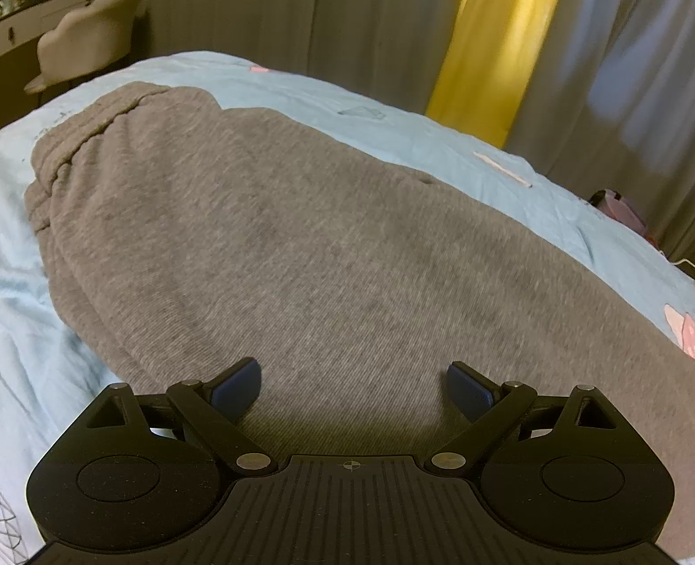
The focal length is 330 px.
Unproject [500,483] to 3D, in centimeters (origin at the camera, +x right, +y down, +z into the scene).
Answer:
(3.0, 3.9, 5.2)

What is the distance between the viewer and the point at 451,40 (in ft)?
2.727

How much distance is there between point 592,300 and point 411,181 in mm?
151

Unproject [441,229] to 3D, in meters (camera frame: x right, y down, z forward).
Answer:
(0.059, -0.034, 0.204)

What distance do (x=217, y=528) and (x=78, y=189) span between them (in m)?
0.252

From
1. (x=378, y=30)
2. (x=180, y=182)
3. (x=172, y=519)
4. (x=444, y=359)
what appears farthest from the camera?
(x=378, y=30)

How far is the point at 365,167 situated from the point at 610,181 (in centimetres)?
136.2

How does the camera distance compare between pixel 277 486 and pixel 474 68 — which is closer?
pixel 277 486

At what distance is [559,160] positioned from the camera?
3.308 feet

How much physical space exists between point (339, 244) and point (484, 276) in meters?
0.089

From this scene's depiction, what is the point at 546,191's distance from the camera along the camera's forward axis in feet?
1.257

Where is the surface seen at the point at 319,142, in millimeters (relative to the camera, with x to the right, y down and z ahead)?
(-21, -107, 238)

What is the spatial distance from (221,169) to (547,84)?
3.635 ft

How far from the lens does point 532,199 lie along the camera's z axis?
34.6cm

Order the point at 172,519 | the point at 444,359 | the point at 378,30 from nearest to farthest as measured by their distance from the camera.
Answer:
the point at 172,519 < the point at 444,359 < the point at 378,30

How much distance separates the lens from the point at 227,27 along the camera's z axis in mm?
894

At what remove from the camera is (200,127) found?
8.79 inches

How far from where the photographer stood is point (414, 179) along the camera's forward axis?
0.226 m

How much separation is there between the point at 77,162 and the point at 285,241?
197 millimetres

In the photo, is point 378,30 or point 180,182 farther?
point 378,30

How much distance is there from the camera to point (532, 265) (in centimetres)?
19.1

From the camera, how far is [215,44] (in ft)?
3.111
